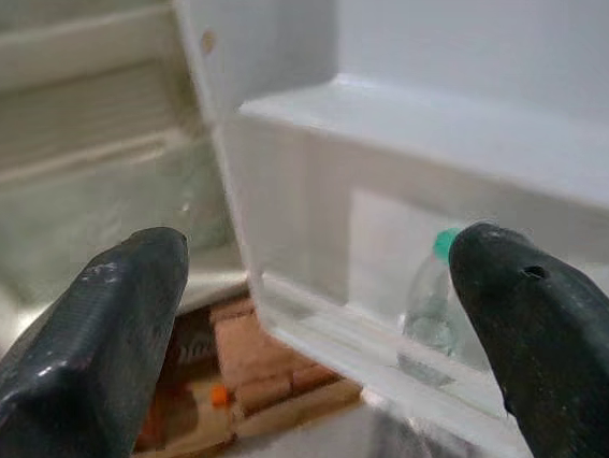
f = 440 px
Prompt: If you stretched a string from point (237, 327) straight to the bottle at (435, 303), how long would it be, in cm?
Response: approx 42.5 cm

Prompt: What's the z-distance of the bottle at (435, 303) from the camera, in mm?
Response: I'd estimate 428 mm.

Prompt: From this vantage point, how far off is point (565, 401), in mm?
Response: Depth: 65 mm.

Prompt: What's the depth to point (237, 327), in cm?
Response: The depth is 76.1 cm.

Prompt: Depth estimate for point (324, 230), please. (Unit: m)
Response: Around 0.502 m.

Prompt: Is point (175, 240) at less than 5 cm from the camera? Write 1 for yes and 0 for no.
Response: 0

